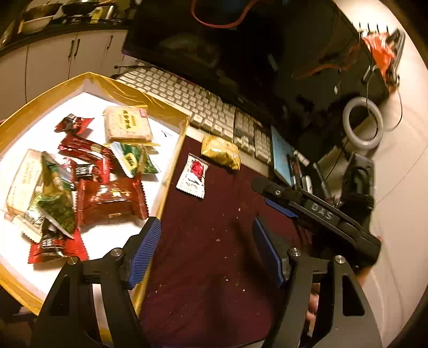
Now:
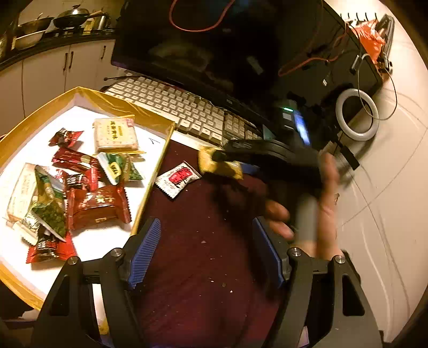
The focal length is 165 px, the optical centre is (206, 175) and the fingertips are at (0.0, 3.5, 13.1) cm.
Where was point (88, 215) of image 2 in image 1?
[101, 210]
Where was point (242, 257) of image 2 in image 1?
[250, 257]
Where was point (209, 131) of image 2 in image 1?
[221, 128]
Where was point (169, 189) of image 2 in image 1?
[185, 185]
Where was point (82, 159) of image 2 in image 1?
[93, 148]
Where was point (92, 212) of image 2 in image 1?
[107, 207]
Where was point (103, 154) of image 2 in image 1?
[117, 144]
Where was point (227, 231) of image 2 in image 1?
[238, 230]
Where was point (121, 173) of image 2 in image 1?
[137, 165]
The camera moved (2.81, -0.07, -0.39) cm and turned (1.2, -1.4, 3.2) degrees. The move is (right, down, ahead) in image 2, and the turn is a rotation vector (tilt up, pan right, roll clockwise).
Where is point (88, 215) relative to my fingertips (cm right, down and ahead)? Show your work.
In image 1: (101, 210)
Lens distortion: too large to triangulate
Depth ≈ 12.9 cm
Right of the camera ≈ -11.6 cm
Down from the camera ≈ 3.9 cm
From the fingertips = (right, down, depth) - fingertips = (-11.6, 3.9, 12.9) - (0.0, 3.5, 13.1) = (-11.6, 0.4, -0.2) cm
Between the fingers? no
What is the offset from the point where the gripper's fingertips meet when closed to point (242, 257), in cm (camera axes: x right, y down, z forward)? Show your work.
In image 1: (250, 257)
Lens distortion: too large to triangulate
Depth ≈ 20.9 cm
Right of the camera ≈ 5.1 cm
Down from the camera ≈ 11.6 cm
From the fingertips = (right, down, depth) - fingertips = (5.1, 11.6, 20.9) - (0.0, 3.5, 13.1) = (5.1, 8.1, 7.8) cm
Between the fingers? no
